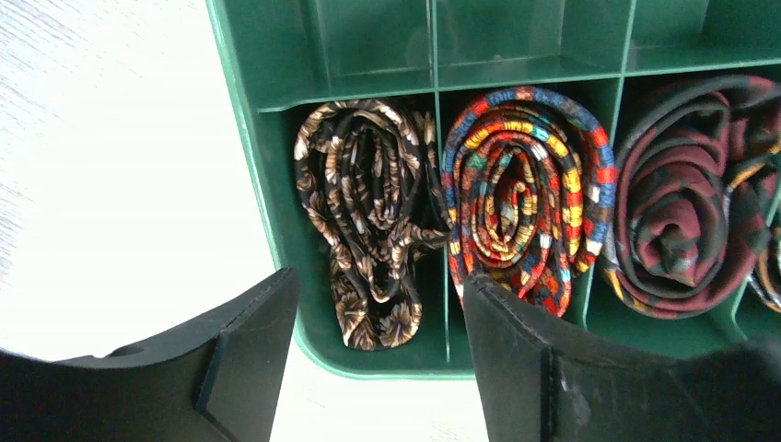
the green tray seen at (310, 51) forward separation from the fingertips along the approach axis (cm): 10.1
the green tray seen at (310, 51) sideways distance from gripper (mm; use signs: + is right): -32
